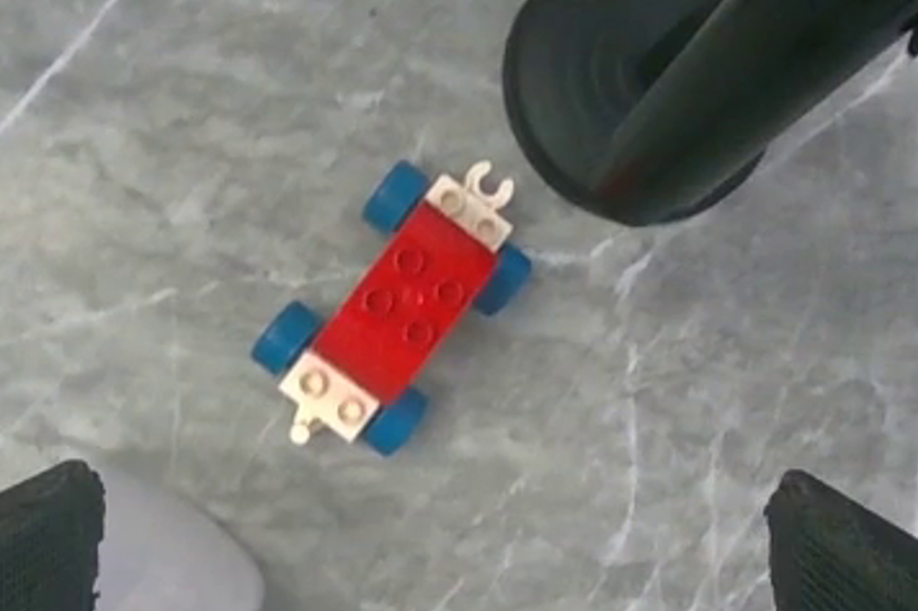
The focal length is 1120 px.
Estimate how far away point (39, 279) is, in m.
0.399
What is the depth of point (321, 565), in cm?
41.2
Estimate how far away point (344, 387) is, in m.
0.389
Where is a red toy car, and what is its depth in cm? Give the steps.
Pixel: (341, 362)
Opposite edges: (293, 440), (490, 189)
Apparent size = sqrt((490 - 293)^2 + (440 - 189)^2) = 319 px
Actual size ≈ 11.4 cm
Distance from the camera = focal length * actual size / apparent size = 1120 * 11.4 / 319 = 40.0 cm
